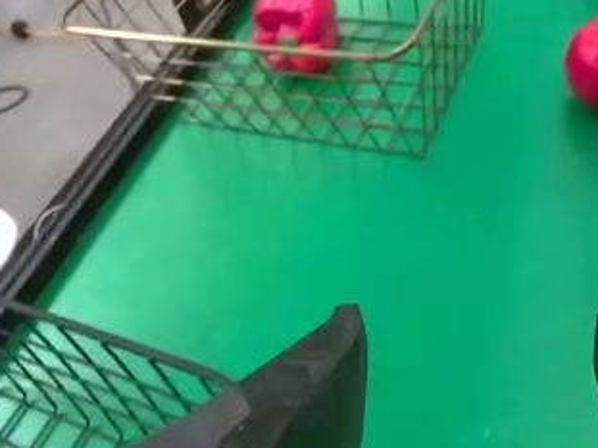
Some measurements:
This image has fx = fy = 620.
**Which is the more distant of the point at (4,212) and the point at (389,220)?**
the point at (4,212)

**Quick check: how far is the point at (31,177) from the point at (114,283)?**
1729 mm

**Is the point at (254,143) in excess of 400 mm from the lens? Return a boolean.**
true

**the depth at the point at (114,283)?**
494 mm

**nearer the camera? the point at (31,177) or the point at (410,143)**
the point at (410,143)

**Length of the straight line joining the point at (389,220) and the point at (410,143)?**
73 mm

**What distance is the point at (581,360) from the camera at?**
336 mm

